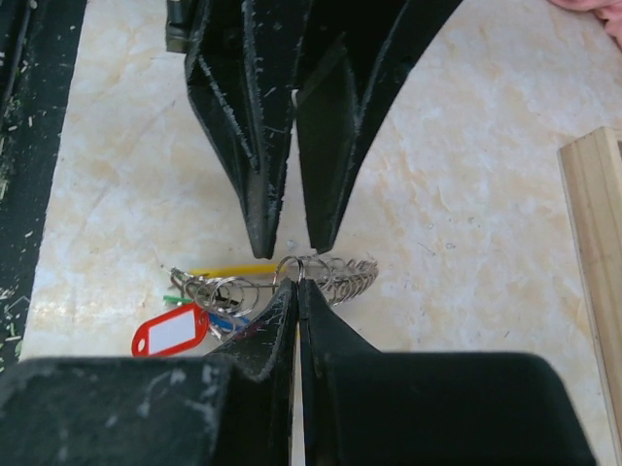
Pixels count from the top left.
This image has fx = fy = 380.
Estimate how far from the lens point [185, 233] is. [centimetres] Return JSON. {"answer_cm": 26.7}
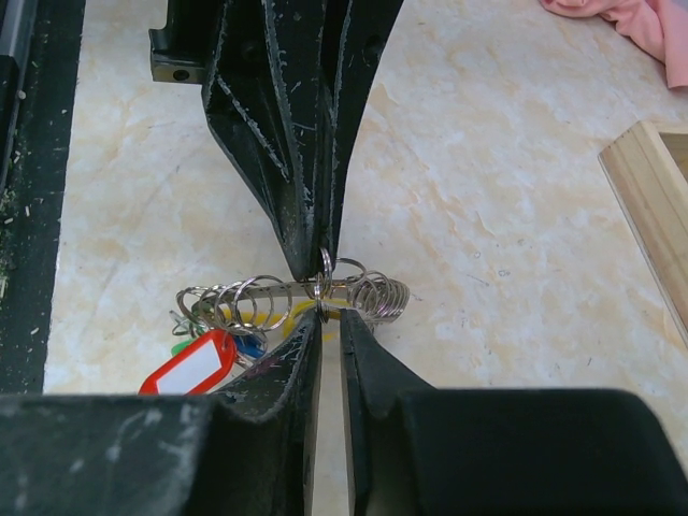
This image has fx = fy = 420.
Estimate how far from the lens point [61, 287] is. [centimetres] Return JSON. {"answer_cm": 24.7}
